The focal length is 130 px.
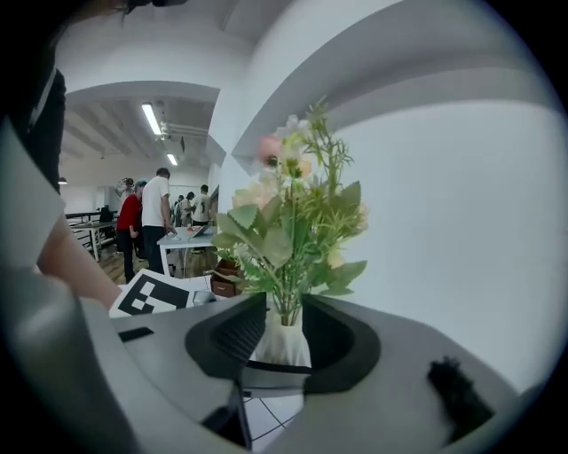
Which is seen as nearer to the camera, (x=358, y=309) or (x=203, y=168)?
(x=358, y=309)

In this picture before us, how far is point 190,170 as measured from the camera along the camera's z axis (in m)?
4.267

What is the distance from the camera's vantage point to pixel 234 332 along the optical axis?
0.063 metres

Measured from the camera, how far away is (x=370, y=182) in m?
0.273

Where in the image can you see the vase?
[282, 345]

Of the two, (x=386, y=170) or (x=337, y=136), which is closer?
(x=386, y=170)

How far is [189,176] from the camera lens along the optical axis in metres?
4.323

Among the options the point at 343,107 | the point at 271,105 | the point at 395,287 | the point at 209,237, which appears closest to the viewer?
the point at 395,287

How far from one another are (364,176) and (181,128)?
378.8 centimetres

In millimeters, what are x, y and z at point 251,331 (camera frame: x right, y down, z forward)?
(-23, 75, 79)

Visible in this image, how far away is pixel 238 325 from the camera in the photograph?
6.7 cm

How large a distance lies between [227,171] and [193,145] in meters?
3.806

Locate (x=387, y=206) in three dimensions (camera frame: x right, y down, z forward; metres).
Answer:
(0.222, -0.042, 0.244)

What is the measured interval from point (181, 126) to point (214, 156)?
260.9cm

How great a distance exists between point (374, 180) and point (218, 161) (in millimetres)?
1234

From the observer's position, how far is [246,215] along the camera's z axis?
108 millimetres

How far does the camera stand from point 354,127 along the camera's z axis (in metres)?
0.287

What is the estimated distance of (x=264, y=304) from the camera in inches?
3.81
